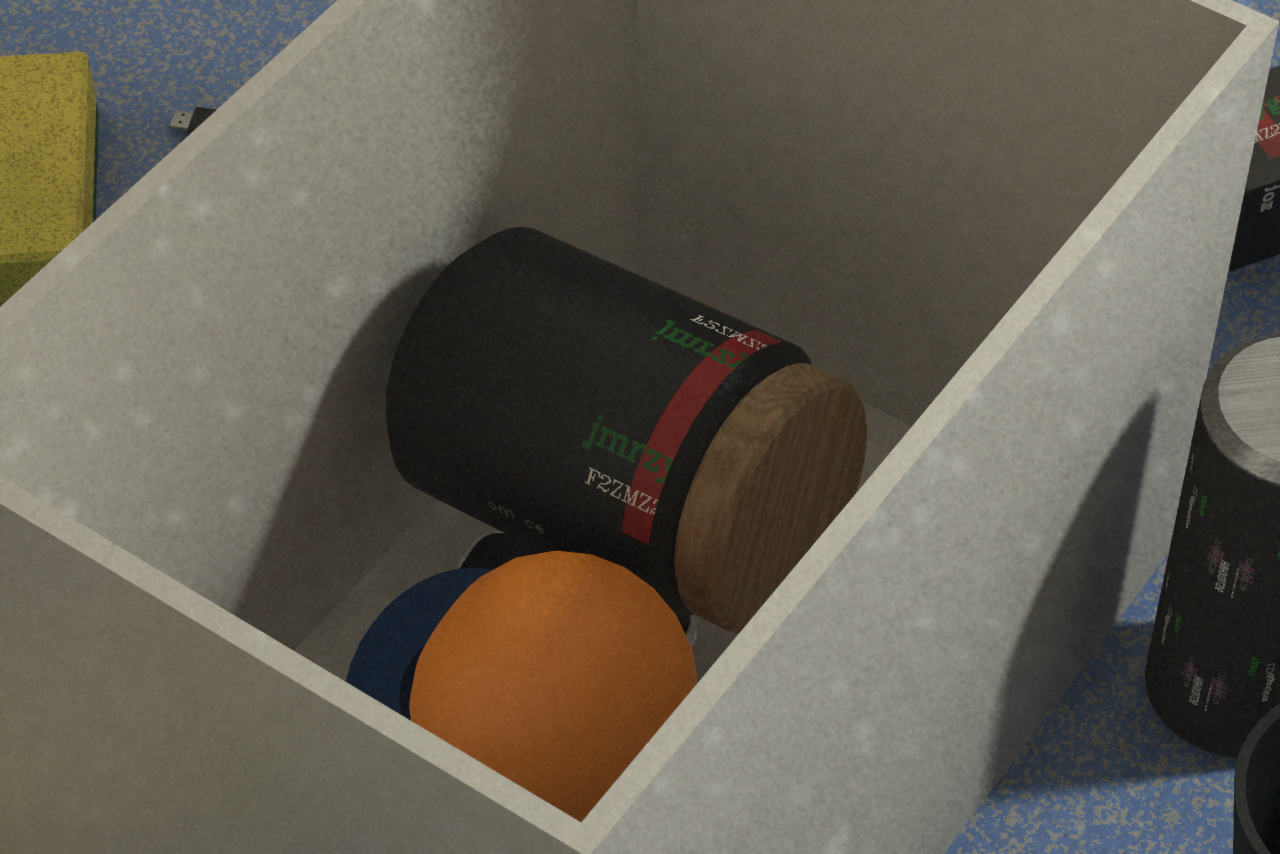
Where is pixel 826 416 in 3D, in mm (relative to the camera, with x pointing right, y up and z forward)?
(50, 3, 869)

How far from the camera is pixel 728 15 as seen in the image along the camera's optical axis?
0.94 metres

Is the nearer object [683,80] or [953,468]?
[953,468]

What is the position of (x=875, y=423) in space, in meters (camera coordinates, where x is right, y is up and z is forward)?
(0.074, 0.001, 1.015)

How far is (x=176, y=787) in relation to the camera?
0.77 meters

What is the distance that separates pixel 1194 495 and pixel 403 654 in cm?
21.9

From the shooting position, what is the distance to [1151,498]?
0.94 meters

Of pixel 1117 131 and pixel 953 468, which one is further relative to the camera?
pixel 1117 131

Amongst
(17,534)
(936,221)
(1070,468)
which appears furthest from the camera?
(936,221)

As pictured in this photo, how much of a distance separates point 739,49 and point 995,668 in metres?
0.20

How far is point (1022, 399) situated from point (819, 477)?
11.5 centimetres

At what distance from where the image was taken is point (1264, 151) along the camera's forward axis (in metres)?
1.04

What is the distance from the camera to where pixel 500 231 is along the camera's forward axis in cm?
90.6

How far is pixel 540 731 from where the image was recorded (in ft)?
2.57

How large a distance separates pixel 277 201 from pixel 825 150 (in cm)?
19.0

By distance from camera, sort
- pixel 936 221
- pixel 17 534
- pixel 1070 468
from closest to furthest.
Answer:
pixel 17 534 → pixel 1070 468 → pixel 936 221

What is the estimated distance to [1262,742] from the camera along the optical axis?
84.5 cm

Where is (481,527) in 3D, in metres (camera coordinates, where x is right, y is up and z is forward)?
(-0.048, -0.031, 0.989)

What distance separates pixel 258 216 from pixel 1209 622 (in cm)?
28.4

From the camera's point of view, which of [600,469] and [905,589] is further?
[600,469]

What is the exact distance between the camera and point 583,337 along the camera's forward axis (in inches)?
34.28

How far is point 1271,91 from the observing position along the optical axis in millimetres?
1059

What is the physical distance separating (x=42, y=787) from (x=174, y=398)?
4.11 inches
